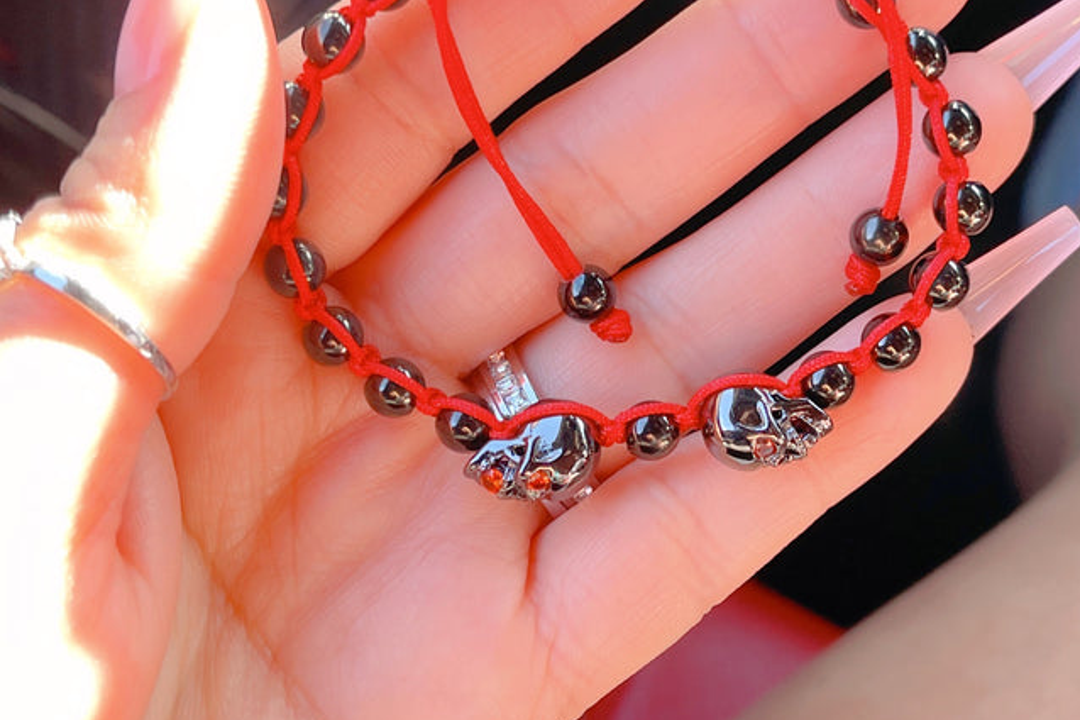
What's the straight distance from the red bracelet at x=583, y=290 over to the silver ring at x=513, y=400 in cm? Answer: 1.5 centimetres
Tell me how far it is between point x=368, y=104 and point x=793, y=87. (in cm) Answer: 4.5 centimetres
Tell me the distance between point x=368, y=537 and point x=16, y=395. (in cm) Answer: 4.8 centimetres
